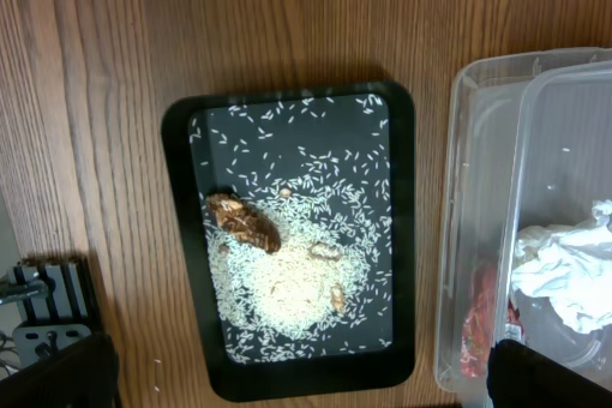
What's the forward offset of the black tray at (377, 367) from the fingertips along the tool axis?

0.216 metres

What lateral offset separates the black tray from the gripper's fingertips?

right: 0.073 metres

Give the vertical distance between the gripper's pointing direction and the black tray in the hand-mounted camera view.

down: 0.239 metres

